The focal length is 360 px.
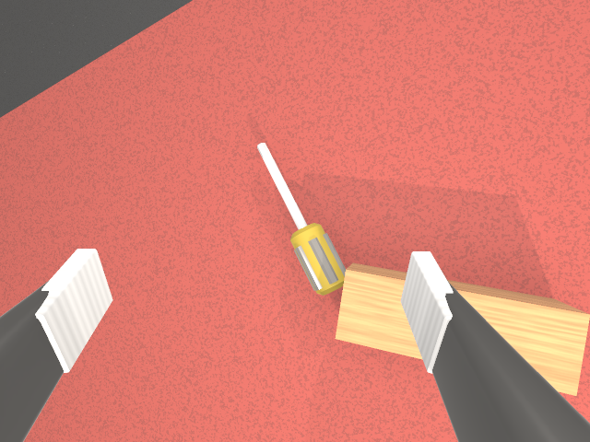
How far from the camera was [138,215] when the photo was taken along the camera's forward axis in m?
0.292

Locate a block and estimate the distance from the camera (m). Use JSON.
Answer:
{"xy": [509, 311], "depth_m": 0.185}

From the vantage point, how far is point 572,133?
21.3cm

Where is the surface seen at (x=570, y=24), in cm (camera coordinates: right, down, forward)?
(16.6, -11.9, 21.5)

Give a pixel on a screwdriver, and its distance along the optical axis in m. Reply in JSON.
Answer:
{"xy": [309, 239], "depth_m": 0.230}

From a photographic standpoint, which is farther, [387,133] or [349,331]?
[387,133]

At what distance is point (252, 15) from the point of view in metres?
0.269

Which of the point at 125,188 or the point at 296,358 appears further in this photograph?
the point at 125,188

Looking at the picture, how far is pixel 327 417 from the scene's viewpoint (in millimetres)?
248

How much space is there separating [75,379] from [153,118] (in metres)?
0.233

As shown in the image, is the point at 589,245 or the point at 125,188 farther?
the point at 125,188

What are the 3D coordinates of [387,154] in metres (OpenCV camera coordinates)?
(0.063, -0.045, 0.241)

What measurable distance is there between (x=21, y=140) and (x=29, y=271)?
12.0cm

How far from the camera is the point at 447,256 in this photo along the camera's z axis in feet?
0.755

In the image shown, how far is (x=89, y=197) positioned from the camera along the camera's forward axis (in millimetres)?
305

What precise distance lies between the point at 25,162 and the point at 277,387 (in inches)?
11.74

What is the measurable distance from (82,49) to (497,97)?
159.3 cm

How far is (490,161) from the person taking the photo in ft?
0.737

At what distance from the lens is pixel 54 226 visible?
0.314m
